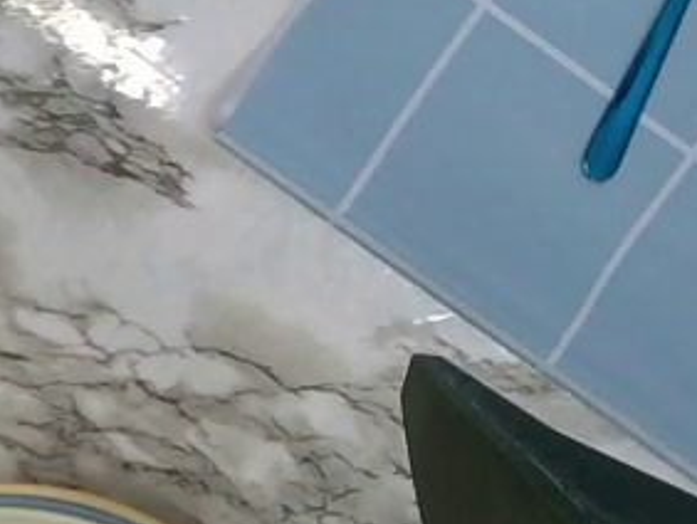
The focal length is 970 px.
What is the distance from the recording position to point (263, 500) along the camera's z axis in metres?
0.32

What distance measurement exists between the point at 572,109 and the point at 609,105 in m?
0.01

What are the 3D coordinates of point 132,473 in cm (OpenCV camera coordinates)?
(-7.2, 7.0, 31.6)

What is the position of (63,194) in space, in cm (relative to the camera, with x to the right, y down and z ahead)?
(-9.2, -2.2, 30.4)

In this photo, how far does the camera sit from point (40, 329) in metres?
0.31

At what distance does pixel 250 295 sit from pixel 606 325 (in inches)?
4.49

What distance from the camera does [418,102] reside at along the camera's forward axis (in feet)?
1.02

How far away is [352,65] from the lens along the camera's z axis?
1.008 feet

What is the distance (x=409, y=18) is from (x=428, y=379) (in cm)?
19.5

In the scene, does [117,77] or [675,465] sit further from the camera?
[675,465]

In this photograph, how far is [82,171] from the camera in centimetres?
30.4

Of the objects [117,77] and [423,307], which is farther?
[423,307]

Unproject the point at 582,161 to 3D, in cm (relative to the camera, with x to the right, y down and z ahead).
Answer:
(7.2, -3.2, 32.0)

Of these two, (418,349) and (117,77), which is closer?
(117,77)

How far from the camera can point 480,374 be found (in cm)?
32.7

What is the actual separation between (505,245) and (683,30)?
87mm

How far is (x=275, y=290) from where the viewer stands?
31.5 cm

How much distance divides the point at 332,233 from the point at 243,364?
0.169ft

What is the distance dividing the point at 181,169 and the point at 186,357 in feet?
0.20

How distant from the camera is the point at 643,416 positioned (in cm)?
32.9

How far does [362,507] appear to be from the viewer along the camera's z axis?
1.072 feet
